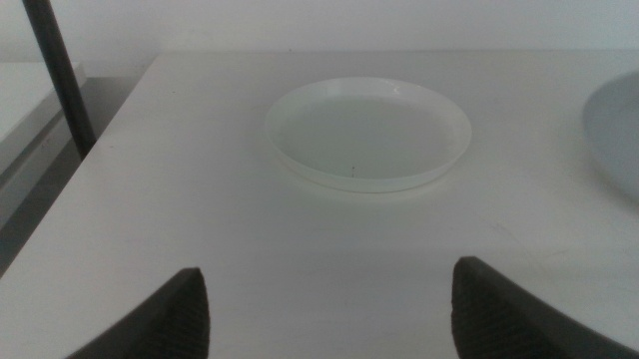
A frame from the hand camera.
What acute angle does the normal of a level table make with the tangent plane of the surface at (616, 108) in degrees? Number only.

88

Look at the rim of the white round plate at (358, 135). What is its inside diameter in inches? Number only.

7

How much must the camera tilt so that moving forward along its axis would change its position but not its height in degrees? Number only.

36

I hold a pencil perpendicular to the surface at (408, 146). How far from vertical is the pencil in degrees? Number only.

1

